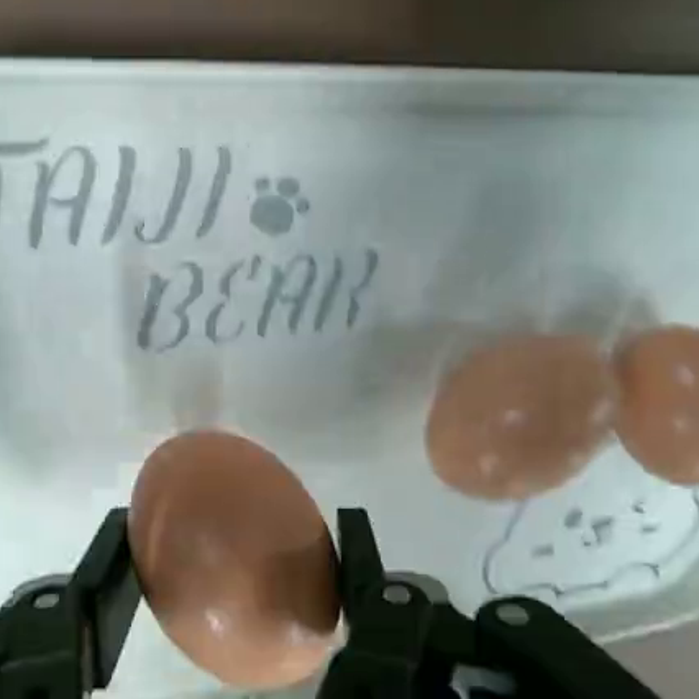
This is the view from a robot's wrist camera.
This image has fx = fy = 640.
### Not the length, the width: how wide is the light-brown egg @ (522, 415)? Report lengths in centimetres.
5.1 centimetres

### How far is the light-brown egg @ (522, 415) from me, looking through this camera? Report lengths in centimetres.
16.9 centimetres

